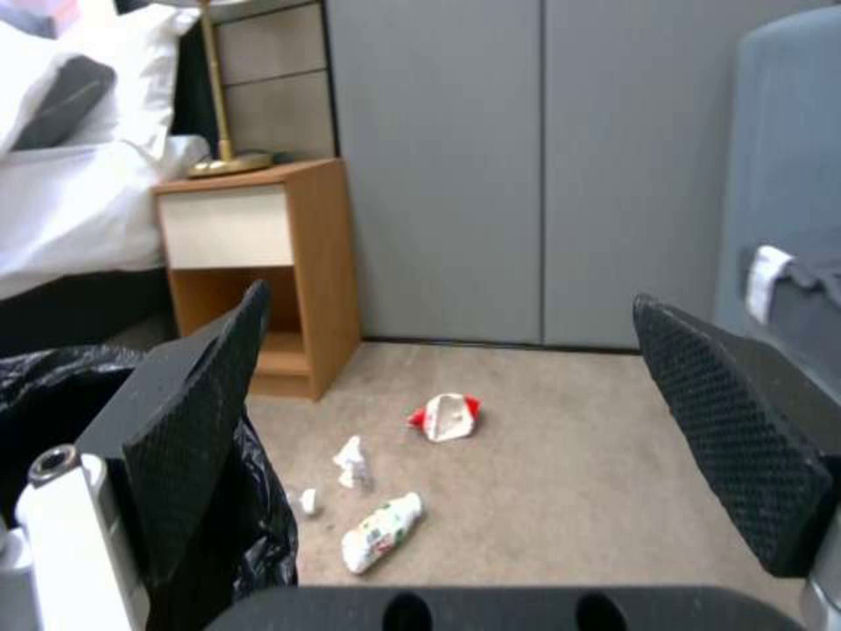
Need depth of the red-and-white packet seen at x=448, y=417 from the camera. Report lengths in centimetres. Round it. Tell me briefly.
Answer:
The camera sees the red-and-white packet seen at x=448, y=417 at a depth of 92 centimetres.
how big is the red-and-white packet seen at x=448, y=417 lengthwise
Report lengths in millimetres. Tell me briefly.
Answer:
From one end to the other, the red-and-white packet seen at x=448, y=417 is roughly 152 millimetres.
